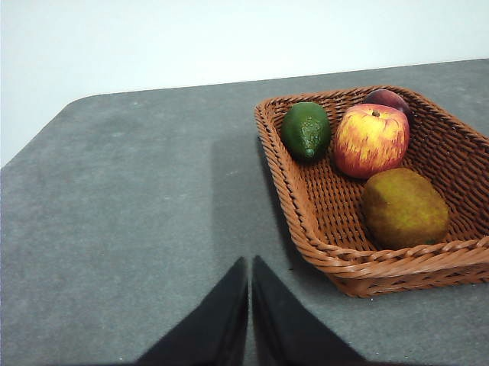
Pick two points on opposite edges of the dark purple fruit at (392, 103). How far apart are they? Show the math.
Real span ≈ 4.9 cm
Opposite edges: (370, 93), (410, 112)
Span in the image = sqrt((410 - 370)^2 + (112 - 93)^2) = 44 px
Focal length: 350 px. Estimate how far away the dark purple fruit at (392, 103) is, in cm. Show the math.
Distance from the camera = focal length * real span / span in the image = 350 * 4.9 / 44 = 39.0 cm
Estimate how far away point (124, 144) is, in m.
0.493
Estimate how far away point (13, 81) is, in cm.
65.9
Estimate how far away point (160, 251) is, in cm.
30.3
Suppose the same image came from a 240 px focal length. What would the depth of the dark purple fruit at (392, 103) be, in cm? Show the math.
Distance from the camera = focal length * real span / span in the image = 240 * 4.9 / 44 = 26.7 cm
